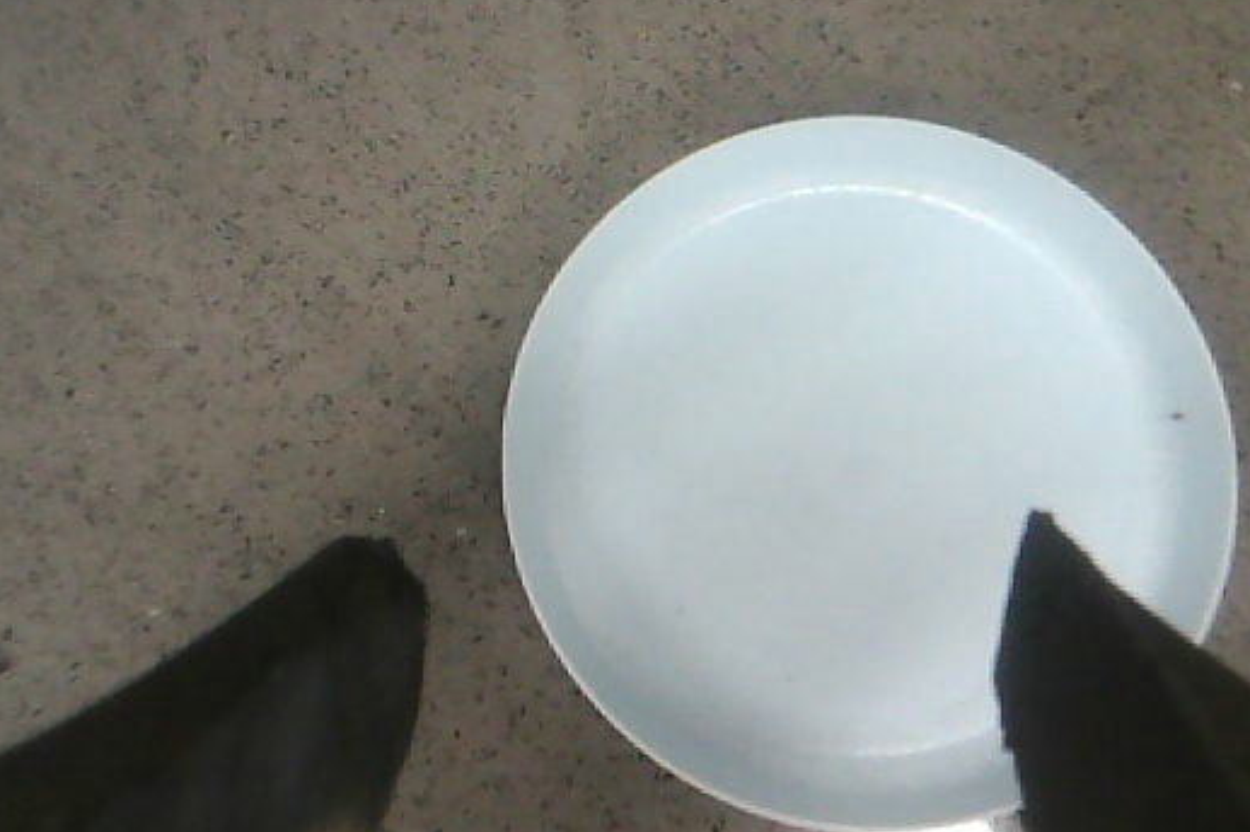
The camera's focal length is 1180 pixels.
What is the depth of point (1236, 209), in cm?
34.3
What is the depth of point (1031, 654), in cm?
10.9
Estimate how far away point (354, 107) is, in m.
0.34
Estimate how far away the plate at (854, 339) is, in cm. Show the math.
Actual span: about 18.3 cm
Edge pixels: (592, 701), (1125, 230)
Span in pixels = sqrt((1125 - 592)^2 + (701 - 230)^2) = 711 px
Distance = focal length * actual span / span in pixels = 1180 * 18.3 / 711 = 30.4 cm
